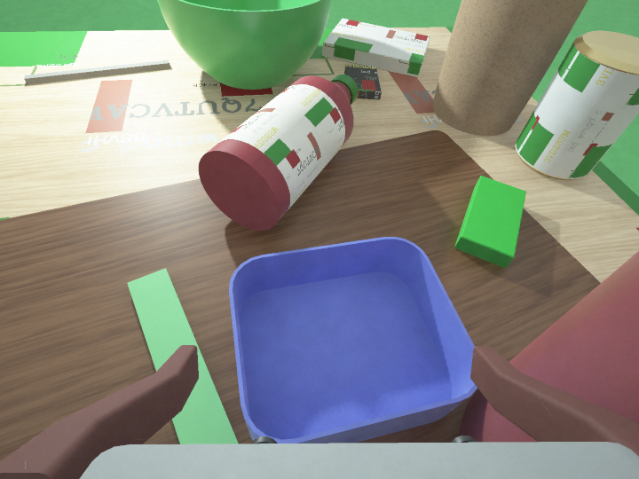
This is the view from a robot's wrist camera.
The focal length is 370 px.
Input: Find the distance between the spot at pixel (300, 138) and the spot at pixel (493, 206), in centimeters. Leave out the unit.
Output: 16.7
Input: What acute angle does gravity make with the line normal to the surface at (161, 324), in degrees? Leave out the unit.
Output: 0
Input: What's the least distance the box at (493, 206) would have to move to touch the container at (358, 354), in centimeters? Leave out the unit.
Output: 5.5
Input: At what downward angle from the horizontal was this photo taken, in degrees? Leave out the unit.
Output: 50
